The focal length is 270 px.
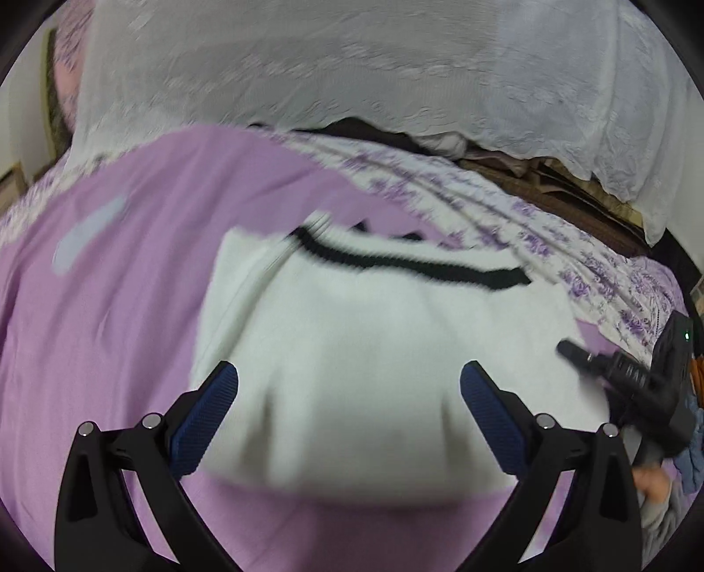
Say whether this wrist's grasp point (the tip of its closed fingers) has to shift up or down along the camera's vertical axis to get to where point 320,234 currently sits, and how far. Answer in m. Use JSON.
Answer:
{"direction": "up", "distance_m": 0.088}

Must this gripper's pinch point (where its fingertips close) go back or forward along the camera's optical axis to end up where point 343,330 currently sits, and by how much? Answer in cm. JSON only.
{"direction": "forward", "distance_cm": 6.9}

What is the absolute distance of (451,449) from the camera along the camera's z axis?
0.147 m

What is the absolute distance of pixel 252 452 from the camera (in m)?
0.133

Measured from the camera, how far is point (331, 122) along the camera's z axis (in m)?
0.524

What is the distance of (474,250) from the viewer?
282mm

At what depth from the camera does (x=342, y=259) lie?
0.249 m

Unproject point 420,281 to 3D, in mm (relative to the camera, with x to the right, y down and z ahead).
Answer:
(63, -7, 235)

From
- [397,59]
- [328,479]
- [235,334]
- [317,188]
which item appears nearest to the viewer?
[328,479]

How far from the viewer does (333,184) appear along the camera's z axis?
36.3cm

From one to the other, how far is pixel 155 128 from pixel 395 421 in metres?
0.809

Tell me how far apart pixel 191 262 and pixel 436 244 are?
0.263m

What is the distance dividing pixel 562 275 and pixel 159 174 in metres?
0.647

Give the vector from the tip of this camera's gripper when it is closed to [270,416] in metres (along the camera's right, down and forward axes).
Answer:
(-0.049, 0.044, 0.020)

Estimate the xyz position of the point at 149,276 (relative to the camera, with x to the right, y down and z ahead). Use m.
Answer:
(-0.185, -0.012, 0.201)

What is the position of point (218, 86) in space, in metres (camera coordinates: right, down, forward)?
(-0.311, -0.482, 0.456)

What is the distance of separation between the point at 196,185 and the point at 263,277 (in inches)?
8.84

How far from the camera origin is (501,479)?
0.131 meters

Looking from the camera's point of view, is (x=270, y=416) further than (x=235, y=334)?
No

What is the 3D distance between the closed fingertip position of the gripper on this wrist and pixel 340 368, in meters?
0.052

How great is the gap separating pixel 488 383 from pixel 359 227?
232 millimetres

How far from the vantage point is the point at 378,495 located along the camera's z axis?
0.408 feet

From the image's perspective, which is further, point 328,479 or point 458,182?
point 458,182

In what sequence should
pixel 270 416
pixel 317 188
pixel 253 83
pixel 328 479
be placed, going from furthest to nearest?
pixel 253 83
pixel 317 188
pixel 270 416
pixel 328 479

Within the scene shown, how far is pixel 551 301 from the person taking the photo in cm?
25.5

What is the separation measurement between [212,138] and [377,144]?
0.331 m
